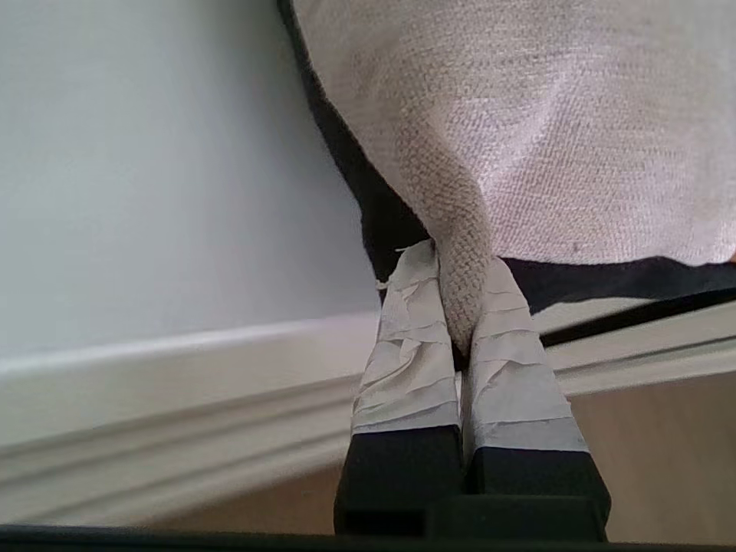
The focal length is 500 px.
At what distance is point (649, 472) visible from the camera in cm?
108.5

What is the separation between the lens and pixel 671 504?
1.10 m

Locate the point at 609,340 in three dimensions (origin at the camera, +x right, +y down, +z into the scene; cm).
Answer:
(29.8, 7.9, 59.3)

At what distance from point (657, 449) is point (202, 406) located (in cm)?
106.4

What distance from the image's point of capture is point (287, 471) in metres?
0.61

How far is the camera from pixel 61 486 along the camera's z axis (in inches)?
19.56

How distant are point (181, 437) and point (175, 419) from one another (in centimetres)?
2.1

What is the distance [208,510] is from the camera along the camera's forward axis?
55.7 centimetres

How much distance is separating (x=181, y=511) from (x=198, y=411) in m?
0.10

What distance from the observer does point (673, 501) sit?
1.10 meters

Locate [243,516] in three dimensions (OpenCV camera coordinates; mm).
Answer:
(-141, 275, 573)

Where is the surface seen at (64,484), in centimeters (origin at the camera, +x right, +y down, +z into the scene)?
(-29.4, 20.3, 49.8)

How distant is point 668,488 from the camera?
1.11 m

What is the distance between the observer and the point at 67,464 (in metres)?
0.50

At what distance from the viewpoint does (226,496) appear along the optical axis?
568 mm
